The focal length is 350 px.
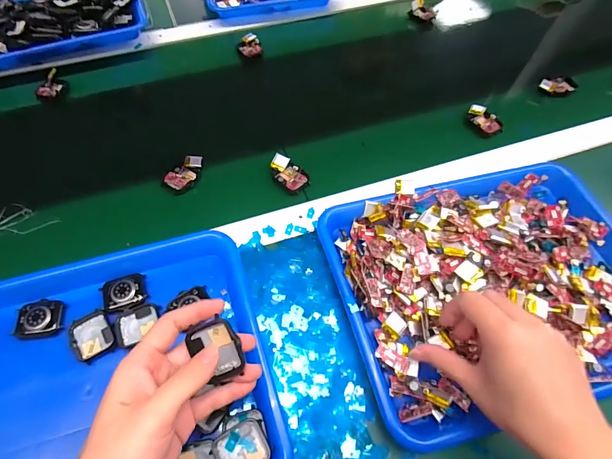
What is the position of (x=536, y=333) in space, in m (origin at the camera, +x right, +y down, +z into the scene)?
(0.165, 0.075, 0.269)

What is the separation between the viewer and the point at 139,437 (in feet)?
0.63

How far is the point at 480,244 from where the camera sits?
374 millimetres

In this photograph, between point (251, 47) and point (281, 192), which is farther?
point (251, 47)

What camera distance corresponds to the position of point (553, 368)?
0.858 ft

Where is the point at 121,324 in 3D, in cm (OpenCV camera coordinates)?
(-18.7, 9.6, 33.8)

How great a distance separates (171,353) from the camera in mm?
258

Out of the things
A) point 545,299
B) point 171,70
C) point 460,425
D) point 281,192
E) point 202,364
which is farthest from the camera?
point 171,70

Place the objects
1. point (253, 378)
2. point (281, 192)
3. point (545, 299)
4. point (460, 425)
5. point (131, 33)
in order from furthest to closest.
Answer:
1. point (131, 33)
2. point (281, 192)
3. point (545, 299)
4. point (460, 425)
5. point (253, 378)

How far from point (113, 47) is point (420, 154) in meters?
0.52

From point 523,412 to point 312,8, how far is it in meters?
0.69

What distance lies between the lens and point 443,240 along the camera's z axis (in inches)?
14.83

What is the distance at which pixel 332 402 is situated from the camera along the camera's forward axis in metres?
0.33

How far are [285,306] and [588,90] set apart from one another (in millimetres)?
616

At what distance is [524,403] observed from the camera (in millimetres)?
258

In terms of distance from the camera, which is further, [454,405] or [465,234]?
[465,234]

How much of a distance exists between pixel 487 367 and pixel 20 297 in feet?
1.43

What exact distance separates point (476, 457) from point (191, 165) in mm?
434

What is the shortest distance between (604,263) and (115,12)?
76.8 centimetres

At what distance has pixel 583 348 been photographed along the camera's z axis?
37.0 centimetres

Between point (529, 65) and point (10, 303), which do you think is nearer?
point (10, 303)

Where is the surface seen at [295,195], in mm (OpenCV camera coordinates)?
(-16, -44, 451)

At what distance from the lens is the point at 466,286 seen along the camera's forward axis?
360 mm
